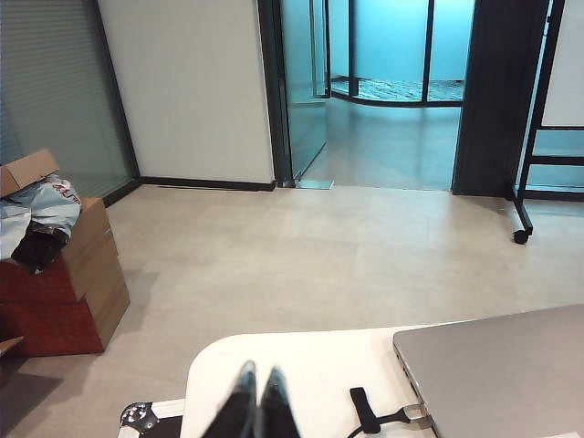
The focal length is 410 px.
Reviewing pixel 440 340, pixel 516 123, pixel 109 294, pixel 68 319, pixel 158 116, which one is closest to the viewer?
pixel 440 340

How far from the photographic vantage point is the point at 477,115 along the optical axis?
2.190 meters

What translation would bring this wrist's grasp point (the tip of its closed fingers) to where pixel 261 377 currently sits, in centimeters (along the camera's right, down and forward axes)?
(-2.8, 11.5, 30.9)

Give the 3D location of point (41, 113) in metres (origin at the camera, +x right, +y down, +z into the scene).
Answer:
(-1.312, -0.542, 2.115)

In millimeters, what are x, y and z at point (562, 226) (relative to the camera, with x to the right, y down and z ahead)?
(1265, 32, 2006)

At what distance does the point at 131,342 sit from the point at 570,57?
205.6 cm

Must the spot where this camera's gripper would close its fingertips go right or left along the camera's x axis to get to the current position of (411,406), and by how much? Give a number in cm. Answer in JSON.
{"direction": "right", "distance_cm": 10.3}

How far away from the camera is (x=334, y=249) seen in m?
1.952

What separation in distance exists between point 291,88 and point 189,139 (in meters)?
0.731

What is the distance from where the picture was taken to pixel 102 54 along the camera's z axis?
2506 mm

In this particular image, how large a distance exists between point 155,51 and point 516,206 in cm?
216.7

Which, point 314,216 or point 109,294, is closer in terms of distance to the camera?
point 109,294

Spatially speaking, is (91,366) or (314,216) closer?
(91,366)

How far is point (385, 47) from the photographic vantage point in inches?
106.10

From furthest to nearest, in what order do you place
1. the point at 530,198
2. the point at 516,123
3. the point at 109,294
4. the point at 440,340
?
the point at 530,198, the point at 516,123, the point at 109,294, the point at 440,340

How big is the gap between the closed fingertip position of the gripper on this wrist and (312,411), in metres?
0.301

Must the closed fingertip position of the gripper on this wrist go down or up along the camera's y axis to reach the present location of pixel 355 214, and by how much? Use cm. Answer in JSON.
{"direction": "up", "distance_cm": 6.7}

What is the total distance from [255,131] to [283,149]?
20.0 cm

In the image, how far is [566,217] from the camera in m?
2.090

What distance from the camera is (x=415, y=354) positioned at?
39.2cm

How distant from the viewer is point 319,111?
10.541ft

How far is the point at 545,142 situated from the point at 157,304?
1.921 meters

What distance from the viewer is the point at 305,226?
7.137 feet

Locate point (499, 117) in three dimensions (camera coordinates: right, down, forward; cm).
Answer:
(103.5, -53.4, 215.8)

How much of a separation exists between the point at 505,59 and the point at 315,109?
1386 mm

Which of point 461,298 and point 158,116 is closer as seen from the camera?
point 461,298

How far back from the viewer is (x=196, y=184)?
2.797m
